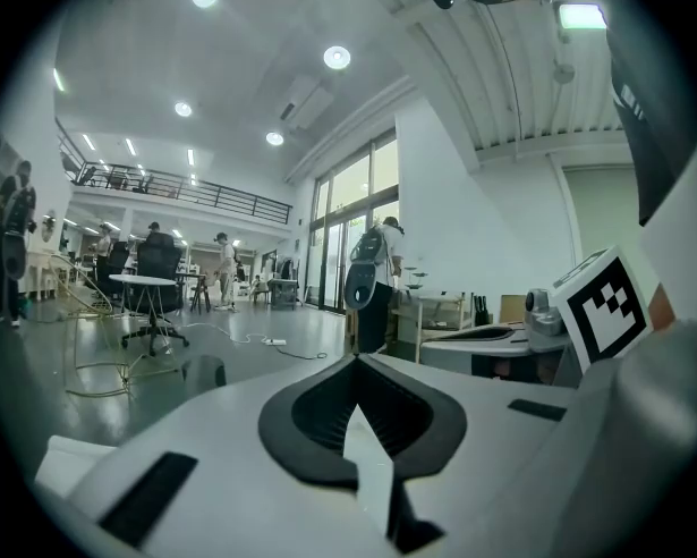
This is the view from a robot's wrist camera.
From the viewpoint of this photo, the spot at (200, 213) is 3.90 metres away.
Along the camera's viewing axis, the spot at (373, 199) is 3.44 metres out.
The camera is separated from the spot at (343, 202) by 4.28 metres.
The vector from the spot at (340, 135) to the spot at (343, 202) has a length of 1.85 metres.
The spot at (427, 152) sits 2.26 metres from the camera.
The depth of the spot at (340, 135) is 3.68 metres.
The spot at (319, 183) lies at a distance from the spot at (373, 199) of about 2.96 metres.
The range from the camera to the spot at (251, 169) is 4.78 metres.
